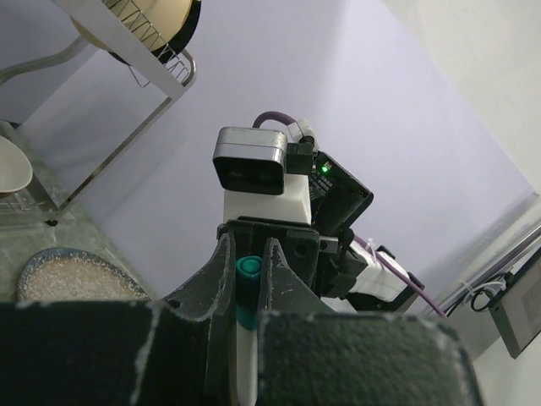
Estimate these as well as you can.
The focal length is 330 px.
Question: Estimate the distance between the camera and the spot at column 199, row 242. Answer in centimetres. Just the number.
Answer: 80.6

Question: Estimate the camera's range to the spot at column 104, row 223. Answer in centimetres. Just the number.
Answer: 81.8

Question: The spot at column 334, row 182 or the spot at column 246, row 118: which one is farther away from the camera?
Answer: spot at column 246, row 118

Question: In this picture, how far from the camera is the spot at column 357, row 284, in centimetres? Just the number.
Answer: 41.8

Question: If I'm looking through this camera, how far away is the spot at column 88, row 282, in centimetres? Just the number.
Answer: 57.3

